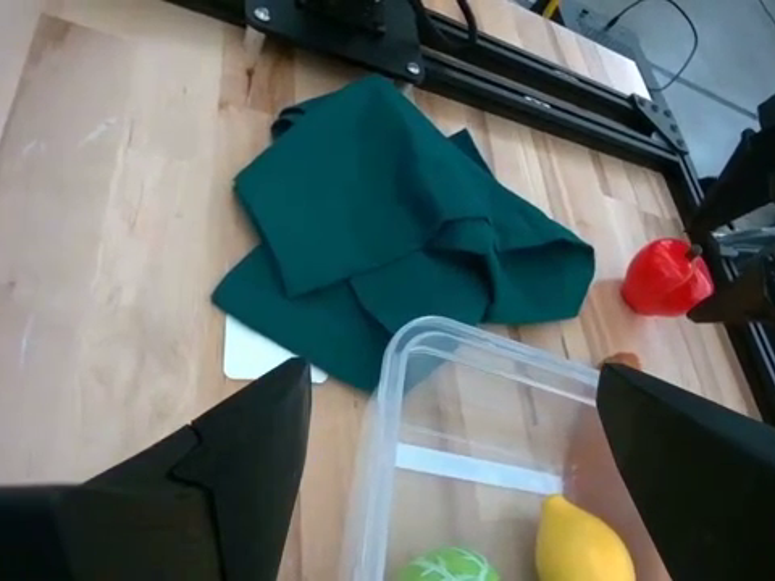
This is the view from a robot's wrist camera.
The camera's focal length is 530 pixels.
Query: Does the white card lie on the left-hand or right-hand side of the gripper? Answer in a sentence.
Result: I'm going with left.
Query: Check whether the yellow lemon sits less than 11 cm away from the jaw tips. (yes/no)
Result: No
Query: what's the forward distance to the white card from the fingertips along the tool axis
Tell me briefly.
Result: 12.6 cm along the approach axis.
